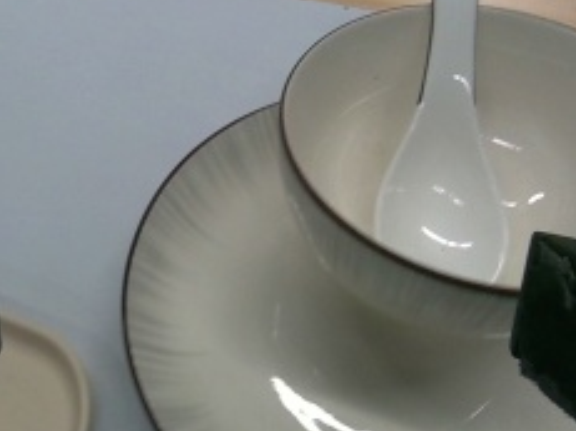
what depth is pixel (x=290, y=374) at
(in cm) -> 18.5
What depth does the camera see pixel (x=250, y=193) at in cm? -> 22.0
Pixel (x=230, y=240) closer than 40cm to the lens? Answer yes or no. -> Yes
Camera-to-plate near (x=228, y=342) range in cm? -> 18.9
Pixel (x=255, y=183) — depth in cm? -> 22.2
What is the depth value of pixel (x=86, y=71) in cm? -> 27.9
